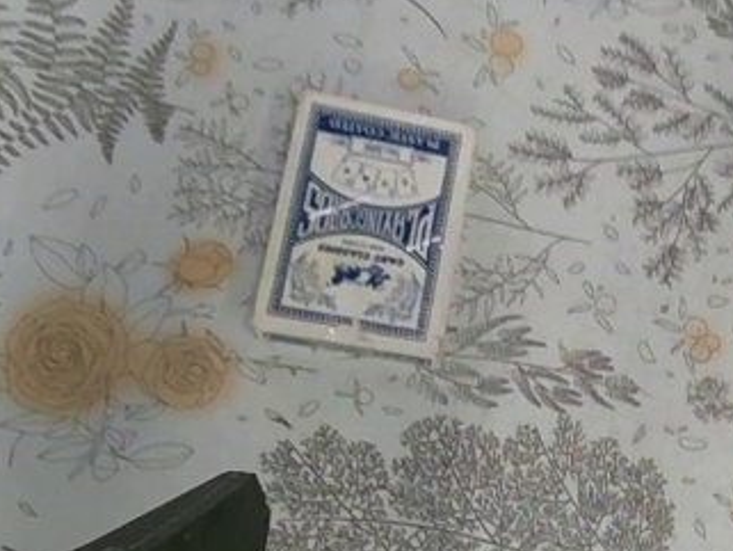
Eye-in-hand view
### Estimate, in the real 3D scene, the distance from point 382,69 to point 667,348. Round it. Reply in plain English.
I get 16cm.

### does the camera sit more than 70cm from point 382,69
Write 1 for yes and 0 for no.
0

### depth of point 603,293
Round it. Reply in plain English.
37cm.

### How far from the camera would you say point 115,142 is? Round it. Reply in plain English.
It's about 39cm away.

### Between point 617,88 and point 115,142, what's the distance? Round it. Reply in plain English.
19cm

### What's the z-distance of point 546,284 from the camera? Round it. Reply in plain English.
It's about 37cm away.

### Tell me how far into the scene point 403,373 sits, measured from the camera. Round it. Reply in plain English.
It's 36cm away.

